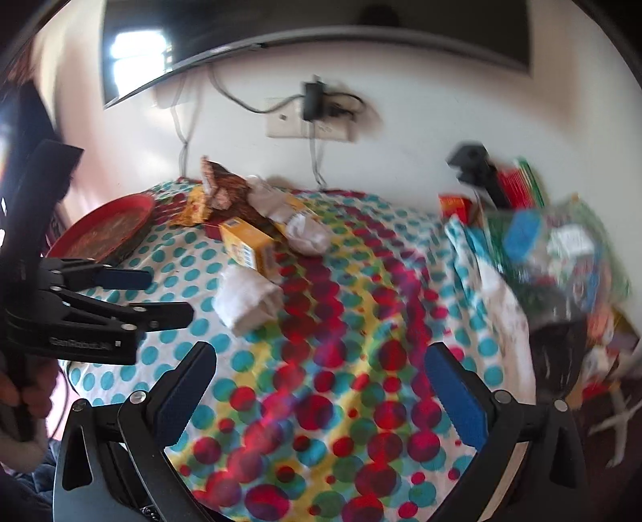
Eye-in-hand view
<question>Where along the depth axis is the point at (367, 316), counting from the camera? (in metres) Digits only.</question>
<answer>0.259</answer>
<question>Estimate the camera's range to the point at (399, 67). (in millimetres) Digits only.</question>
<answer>289</answer>
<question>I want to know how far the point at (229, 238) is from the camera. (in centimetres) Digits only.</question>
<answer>30.9</answer>
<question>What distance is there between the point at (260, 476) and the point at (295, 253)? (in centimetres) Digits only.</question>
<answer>27.3</answer>
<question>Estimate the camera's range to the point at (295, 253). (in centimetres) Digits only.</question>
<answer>34.2</answer>
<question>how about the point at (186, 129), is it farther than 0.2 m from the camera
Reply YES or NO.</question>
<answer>YES</answer>
